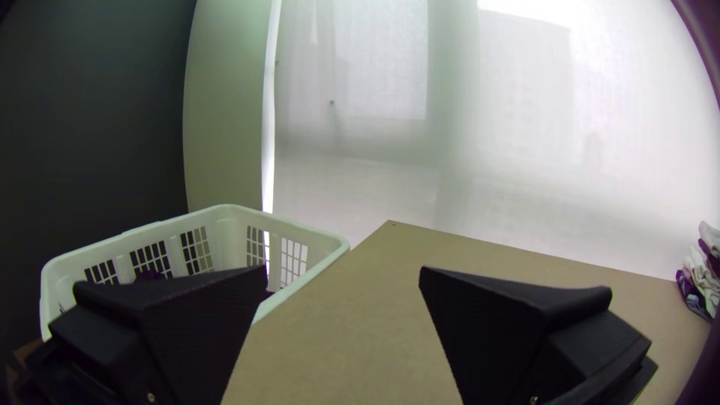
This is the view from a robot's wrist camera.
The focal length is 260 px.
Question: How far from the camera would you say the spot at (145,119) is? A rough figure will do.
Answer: About 79 cm from the camera.

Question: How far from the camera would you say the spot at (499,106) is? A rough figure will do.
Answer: About 48 cm from the camera.

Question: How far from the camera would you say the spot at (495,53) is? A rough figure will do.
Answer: About 44 cm from the camera.

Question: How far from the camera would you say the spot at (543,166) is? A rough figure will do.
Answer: About 46 cm from the camera.

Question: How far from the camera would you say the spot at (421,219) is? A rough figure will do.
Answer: About 64 cm from the camera.

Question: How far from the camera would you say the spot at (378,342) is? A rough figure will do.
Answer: About 25 cm from the camera.

